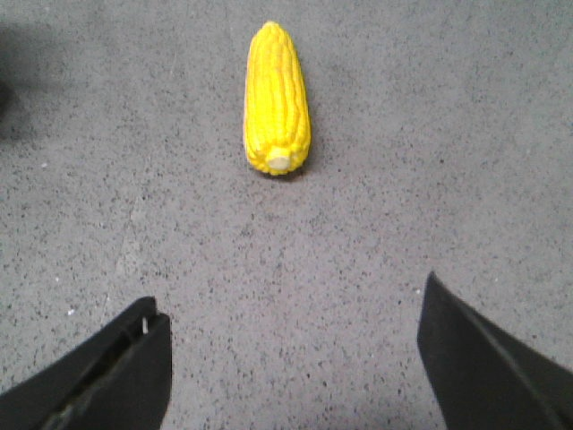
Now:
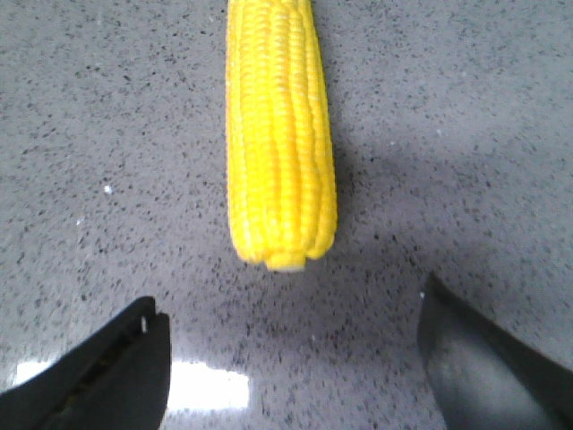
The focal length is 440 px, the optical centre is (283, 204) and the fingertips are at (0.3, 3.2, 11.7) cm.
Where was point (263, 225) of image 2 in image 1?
[264, 127]
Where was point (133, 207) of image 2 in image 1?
[182, 153]
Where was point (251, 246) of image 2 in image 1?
[256, 142]
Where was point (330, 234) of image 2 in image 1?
[306, 136]
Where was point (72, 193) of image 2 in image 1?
[143, 146]
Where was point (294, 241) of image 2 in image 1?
[282, 133]
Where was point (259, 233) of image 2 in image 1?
[261, 132]
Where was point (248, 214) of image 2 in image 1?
[255, 122]
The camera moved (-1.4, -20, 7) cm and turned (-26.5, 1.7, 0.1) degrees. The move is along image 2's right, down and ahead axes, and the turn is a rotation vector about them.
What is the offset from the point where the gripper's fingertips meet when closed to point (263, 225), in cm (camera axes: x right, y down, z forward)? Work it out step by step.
Same point in image 1: (264, 127)
Lens distortion: small
With the camera's turn undone = (264, 127) rotated by (26.5, -1.7, -0.1) degrees = (245, -121)
Parallax in y = -121 - 225 = -346 px
Pixels from centre = -121 - 204 = -325 px
Depth = (focal length * move down - pixels from centre * move ahead) / parallax = (440 * (-20) - (-325) * 7) / (-346) = (-8800 - (-2275)) / (-346) = -6525 / (-346) = 18.9 cm
Right of the camera = (x - centre x) * depth / focal length = (263 - 283) * 18.9 / 440 = -0.9 cm
Down from the camera = (y - centre y) * depth / focal length = (225 - 204) * 18.9 / 440 = 0.9 cm
From the fingertips = (right, down, depth) - fingertips = (-0.9, 0.9, 18.9) - (0.3, 3.2, 11.7) = (-1.2, -2.3, 7.2) cm
Between the fingers? no
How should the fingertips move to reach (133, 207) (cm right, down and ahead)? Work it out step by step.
Same point in image 1: (182, 153)
Lens distortion: small
With the camera's turn undone = (182, 153) rotated by (26.5, -1.7, -0.1) degrees = (147, -84)
Parallax in y = -84 - 207 = -291 px
Pixels from centre = -84 - 204 = -288 px
Depth = (focal length * move down - pixels from centre * move ahead) / parallax = (440 * (-20) - (-288) * 7) / (-291) = (-8800 - (-2016)) / (-291) = -6784 / (-291) = 23.3 cm
Right of the camera = (x - centre x) * depth / focal length = (133 - 283) * 23.3 / 440 = -7.9 cm
Down from the camera = (y - centre y) * depth / focal length = (207 - 204) * 23.3 / 440 = 0.2 cm
From the fingertips = (right, down, depth) - fingertips = (-7.9, 0.2, 23.3) - (0.3, 3.2, 11.7) = (-8.2, -3.0, 11.6) cm
Between the fingers? no
